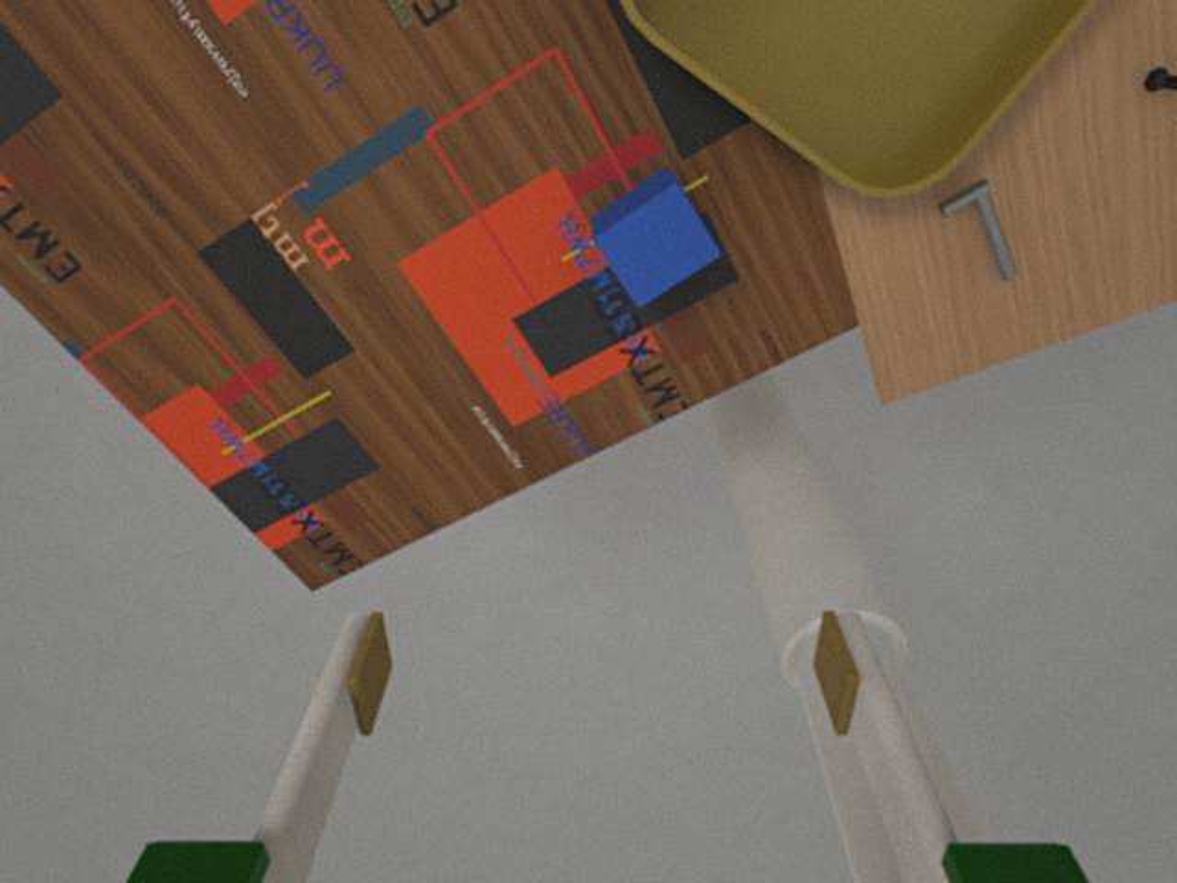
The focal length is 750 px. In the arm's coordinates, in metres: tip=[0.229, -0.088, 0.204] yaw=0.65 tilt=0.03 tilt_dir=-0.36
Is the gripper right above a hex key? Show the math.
Hex key: at (986, 223)
Going straight down, the gripper lands at: (591, 222)
Gap right in the image: about 0.207 m
Gap up in the image: about -0.002 m
Image right, in the arm's axes = (cos(yaw), sin(yaw)) = (cos(0.65), sin(0.65)) = (0.796, 0.605)
Image up, in the arm's axes = (-sin(yaw), cos(yaw)) = (-0.605, 0.796)
Move = gap right * image right + gap up * image up = 0.207 * (0.796, 0.605) + (-0.002) * (-0.605, 0.796) = (0.166, 0.124) m
Target = tip + move = (0.229, -0.088) + (0.166, 0.124) = (0.395, 0.036) m
Distance to move = sqrt(0.166^2 + 0.124^2) = 0.207 m
Lined up (within 0.02 m)? 0.207 >= 0.02, so no
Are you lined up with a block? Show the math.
Block: at (653, 238)
Going straight down, the gripper lands at: (591, 222)
Gap right in the image: about 0.030 m
Gap up in the image: about 0.003 m
Image right, in the arm's axes = (cos(yaw), sin(yaw)) = (cos(0.65), sin(0.65)) = (0.796, 0.605)
Image up, in the arm's axes = (-sin(yaw), cos(yaw)) = (-0.605, 0.796)
Move = gap right * image right + gap up * image up = 0.030 * (0.796, 0.605) + 0.003 * (-0.605, 0.796) = (0.022, 0.021) m
Target = tip + move = (0.229, -0.088) + (0.022, 0.021) = (0.251, -0.067) m
Distance to move = sqrt(0.022^2 + 0.021^2) = 0.030 m
Lined up (within 0.02 m)? 0.030 >= 0.02, so no
